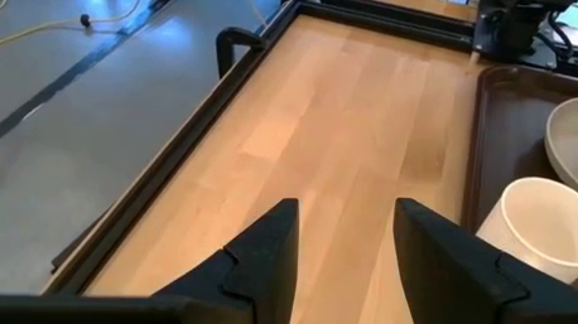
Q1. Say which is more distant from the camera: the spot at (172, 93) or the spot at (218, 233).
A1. The spot at (172, 93) is the more distant one.

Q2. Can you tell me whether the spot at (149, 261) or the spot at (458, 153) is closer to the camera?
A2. I'd say the spot at (149, 261).

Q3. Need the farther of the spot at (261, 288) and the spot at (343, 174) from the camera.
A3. The more distant is the spot at (343, 174).

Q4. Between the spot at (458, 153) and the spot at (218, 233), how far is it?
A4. 31.0 centimetres or so.

